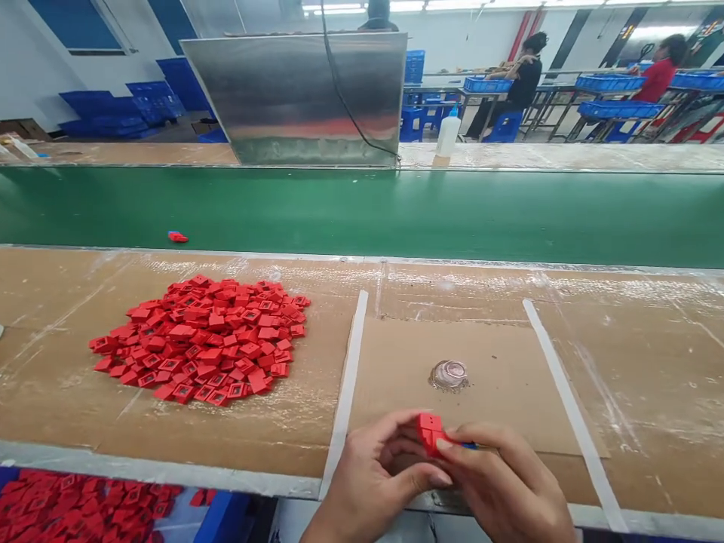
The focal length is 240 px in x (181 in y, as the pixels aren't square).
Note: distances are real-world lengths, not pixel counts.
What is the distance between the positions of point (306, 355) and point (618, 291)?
54.9cm

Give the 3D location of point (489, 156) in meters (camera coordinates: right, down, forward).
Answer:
(0.515, -0.612, 0.975)

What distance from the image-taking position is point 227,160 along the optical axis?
1.028 metres

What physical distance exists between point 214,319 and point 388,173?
2.689 feet

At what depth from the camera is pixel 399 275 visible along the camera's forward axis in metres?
0.451

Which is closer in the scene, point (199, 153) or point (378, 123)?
point (378, 123)

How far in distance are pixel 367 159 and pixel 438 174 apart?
0.269 meters

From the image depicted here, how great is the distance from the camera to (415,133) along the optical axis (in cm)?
321.9

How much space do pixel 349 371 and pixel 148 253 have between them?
565mm

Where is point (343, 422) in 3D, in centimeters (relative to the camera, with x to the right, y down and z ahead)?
(-2.1, 23.0, 27.1)

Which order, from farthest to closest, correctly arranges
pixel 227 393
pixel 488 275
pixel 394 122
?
1. pixel 394 122
2. pixel 488 275
3. pixel 227 393

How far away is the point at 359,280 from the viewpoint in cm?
44.4

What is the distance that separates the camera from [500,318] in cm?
37.3

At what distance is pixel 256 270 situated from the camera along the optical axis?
488 mm

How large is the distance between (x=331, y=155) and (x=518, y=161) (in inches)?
27.72

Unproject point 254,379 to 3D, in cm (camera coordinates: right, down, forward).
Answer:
(-13.6, 18.1, 30.3)

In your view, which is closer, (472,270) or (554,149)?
(472,270)

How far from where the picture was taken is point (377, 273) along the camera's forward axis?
17.98 inches

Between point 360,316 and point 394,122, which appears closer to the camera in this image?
point 360,316

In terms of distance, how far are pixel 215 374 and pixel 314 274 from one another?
0.247m

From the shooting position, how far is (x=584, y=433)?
25.5cm

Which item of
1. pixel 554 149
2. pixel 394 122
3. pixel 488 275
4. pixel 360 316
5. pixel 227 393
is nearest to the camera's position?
pixel 227 393

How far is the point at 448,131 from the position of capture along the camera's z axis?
0.885 meters
